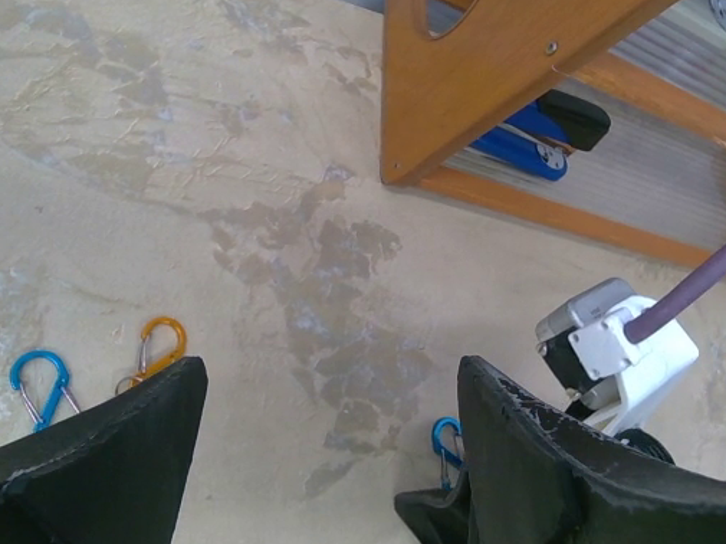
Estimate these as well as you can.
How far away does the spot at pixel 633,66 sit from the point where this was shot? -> 10.9 in.
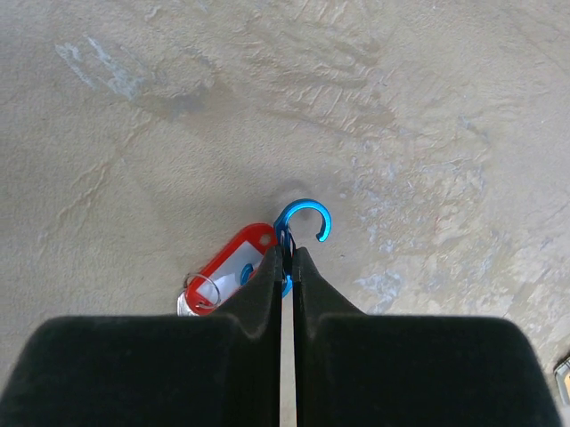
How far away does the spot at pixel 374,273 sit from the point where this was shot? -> 7.3 in.
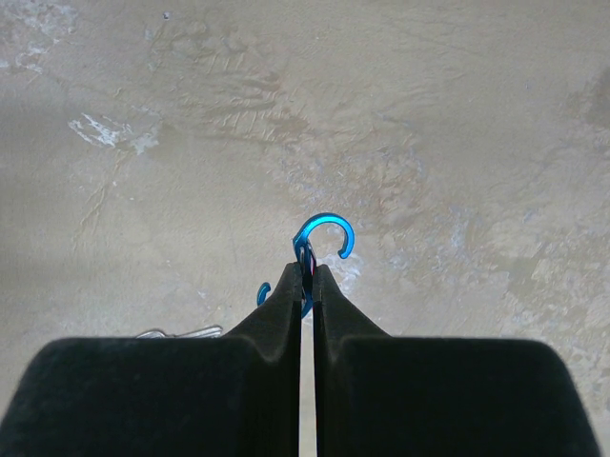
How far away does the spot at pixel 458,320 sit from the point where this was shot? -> 10.3 in.
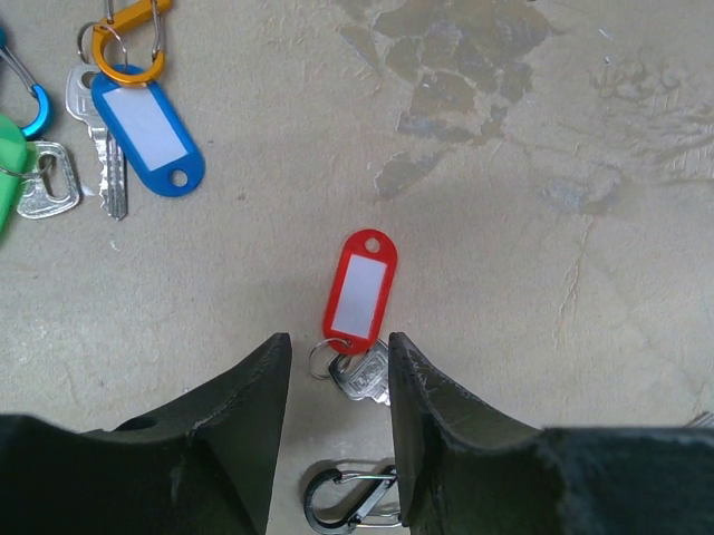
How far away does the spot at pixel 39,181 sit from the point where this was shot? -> 5.6 in.
